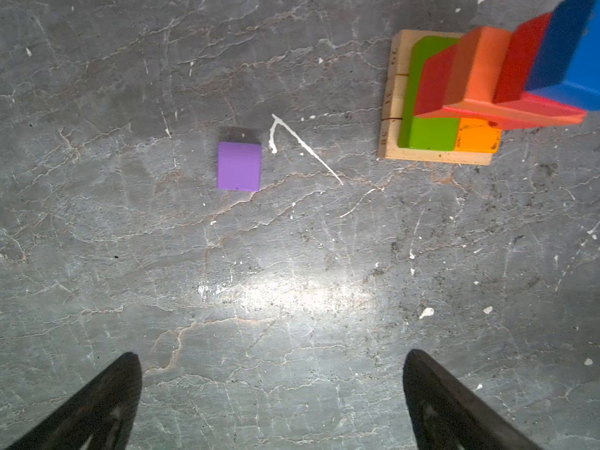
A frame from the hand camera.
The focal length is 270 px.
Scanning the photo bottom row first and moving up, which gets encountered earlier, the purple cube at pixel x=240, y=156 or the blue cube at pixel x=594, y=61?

the purple cube

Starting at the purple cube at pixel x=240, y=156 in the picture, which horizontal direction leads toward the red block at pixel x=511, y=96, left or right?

right

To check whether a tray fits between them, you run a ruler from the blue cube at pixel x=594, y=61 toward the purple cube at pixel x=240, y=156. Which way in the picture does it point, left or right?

left

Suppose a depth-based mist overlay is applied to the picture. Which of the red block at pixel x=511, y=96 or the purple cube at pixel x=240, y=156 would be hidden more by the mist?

the purple cube

